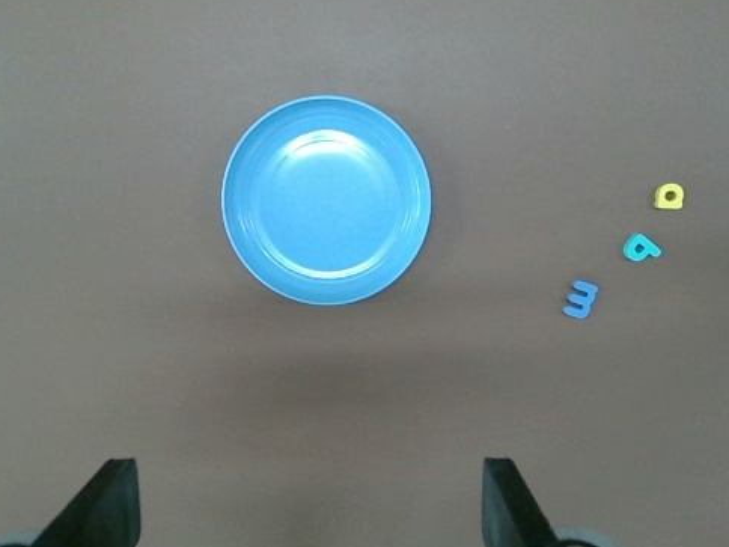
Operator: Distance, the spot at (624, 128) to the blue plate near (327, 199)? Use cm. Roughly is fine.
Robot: 29 cm
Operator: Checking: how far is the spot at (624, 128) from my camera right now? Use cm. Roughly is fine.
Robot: 56 cm
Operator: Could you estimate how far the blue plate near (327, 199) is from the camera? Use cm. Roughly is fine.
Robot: 56 cm
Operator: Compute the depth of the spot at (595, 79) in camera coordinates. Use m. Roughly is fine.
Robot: 0.55 m
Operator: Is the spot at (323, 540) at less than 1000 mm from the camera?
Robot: yes
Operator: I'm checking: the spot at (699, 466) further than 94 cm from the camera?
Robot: no
